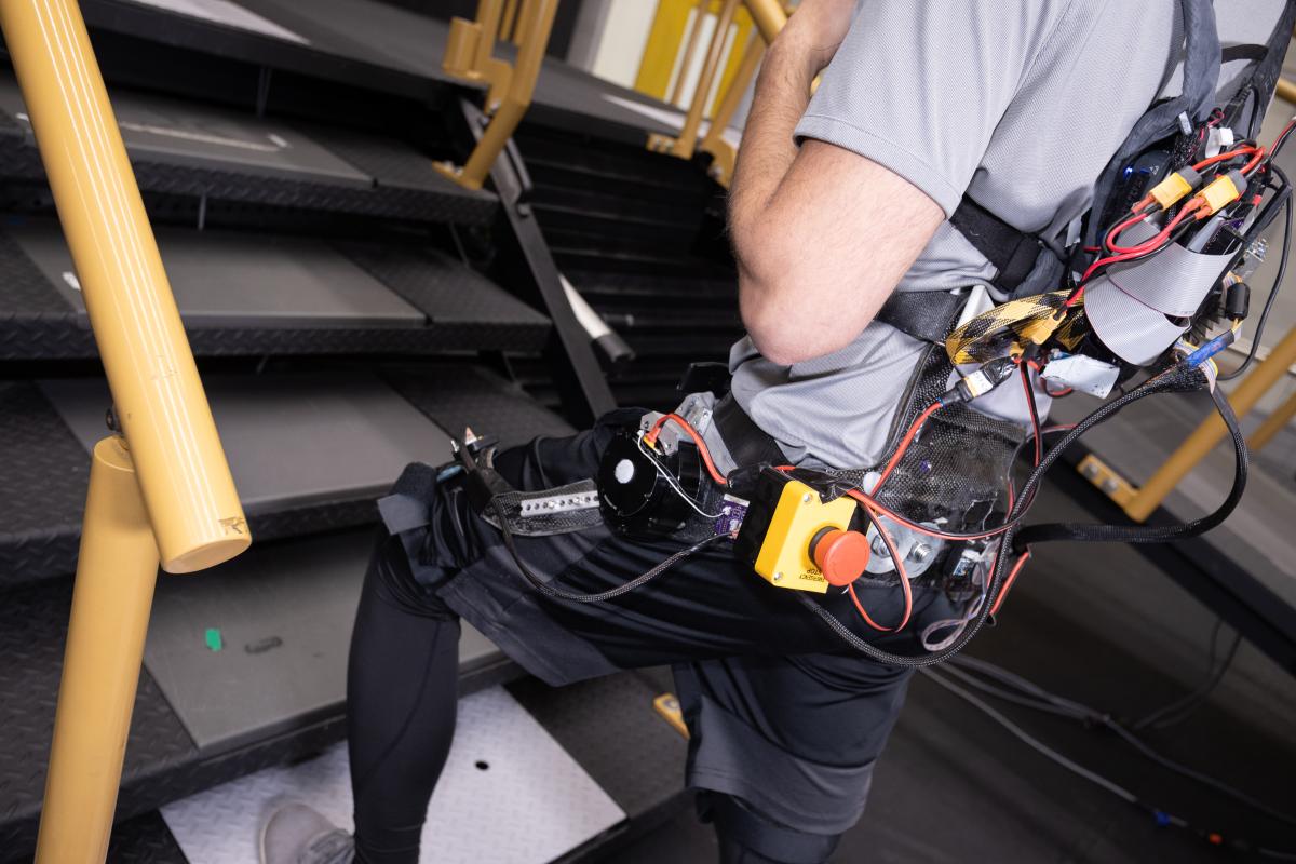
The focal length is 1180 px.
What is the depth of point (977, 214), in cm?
84.4
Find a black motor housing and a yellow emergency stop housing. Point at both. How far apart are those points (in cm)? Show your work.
Black motor housing: at (647, 487), depth ≈ 88.3 cm
Yellow emergency stop housing: at (798, 537), depth ≈ 81.4 cm
Gap across the image ≈ 10.9 cm
Depth gap = 88.3 − 81.4 = 6.9 cm
Straight-line distance = √(gap across the image² + depth gap²) = √(10.9² + 6.9²) = 12.9 cm
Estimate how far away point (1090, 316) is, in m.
0.83
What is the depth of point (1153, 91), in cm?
80.2
